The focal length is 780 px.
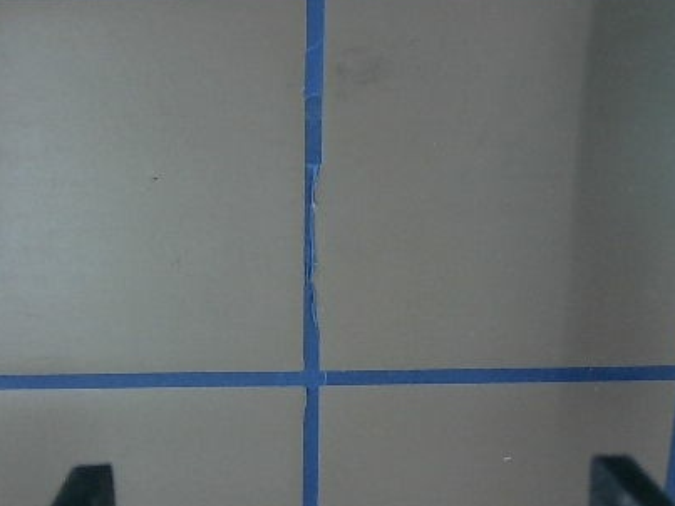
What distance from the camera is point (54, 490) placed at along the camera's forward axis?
0.51 metres

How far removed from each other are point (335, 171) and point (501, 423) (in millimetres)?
199

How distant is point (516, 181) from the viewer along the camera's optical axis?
0.47 meters

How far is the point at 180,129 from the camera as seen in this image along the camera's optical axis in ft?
1.45

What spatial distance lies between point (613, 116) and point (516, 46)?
2.83 inches

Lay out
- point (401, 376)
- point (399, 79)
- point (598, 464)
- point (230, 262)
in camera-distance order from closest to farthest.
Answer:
point (598, 464) < point (399, 79) < point (230, 262) < point (401, 376)

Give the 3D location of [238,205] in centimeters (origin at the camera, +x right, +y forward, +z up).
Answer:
(-5.9, 45.9, 2.8)

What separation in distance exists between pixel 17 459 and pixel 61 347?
8.6cm

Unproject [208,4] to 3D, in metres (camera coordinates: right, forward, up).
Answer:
(-0.071, 0.421, 0.138)

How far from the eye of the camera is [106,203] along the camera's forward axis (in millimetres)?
453

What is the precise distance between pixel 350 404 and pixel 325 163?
0.16 meters

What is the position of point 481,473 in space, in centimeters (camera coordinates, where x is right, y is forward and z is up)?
(9.4, 53.0, -14.4)

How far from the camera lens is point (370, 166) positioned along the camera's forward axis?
0.46m

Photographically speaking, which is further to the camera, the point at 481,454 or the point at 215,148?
the point at 481,454

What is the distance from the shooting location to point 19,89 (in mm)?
428

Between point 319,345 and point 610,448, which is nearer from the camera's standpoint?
point 319,345

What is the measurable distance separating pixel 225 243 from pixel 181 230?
2.7 centimetres

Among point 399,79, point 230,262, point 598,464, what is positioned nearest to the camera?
point 598,464

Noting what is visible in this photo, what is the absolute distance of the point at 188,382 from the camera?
0.49 meters

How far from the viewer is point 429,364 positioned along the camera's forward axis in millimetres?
502

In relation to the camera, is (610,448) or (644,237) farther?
(610,448)

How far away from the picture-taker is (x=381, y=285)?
0.48m
